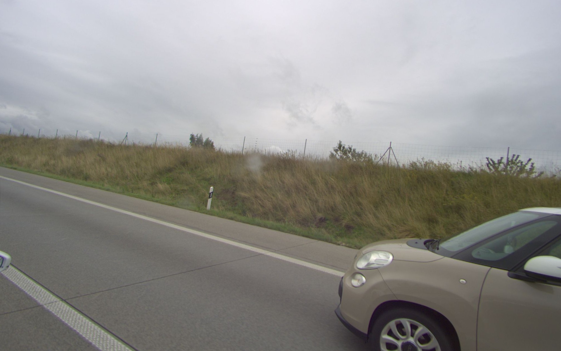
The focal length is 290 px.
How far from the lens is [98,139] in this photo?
99.7 feet

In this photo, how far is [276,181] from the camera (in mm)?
16470

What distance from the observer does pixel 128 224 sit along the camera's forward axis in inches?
285

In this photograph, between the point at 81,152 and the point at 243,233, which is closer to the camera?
the point at 243,233

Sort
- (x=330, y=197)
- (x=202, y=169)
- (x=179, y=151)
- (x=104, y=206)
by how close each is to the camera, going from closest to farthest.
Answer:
(x=104, y=206), (x=330, y=197), (x=202, y=169), (x=179, y=151)

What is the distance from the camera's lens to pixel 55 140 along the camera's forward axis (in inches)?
1358

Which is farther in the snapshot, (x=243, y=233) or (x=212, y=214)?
(x=212, y=214)

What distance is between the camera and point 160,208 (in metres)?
11.1

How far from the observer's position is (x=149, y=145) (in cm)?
2644

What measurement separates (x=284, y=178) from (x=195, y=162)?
27.0 feet

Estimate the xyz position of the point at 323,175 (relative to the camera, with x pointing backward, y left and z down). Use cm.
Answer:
(-1583, -227, -44)

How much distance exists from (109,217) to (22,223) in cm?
205

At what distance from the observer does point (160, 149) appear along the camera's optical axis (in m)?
24.8

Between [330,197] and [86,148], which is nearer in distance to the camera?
[330,197]

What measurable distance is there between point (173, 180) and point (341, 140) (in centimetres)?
1405

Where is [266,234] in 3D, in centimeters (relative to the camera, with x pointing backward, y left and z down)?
(-851, 44, 145)

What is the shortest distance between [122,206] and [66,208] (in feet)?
6.23

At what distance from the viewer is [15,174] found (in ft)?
56.5

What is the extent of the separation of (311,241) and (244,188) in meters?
8.66

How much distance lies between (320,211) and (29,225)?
10297mm

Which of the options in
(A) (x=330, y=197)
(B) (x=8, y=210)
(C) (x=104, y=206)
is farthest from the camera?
(A) (x=330, y=197)

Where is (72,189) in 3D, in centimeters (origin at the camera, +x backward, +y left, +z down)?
(-1351, 981, 27)

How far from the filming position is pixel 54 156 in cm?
2959
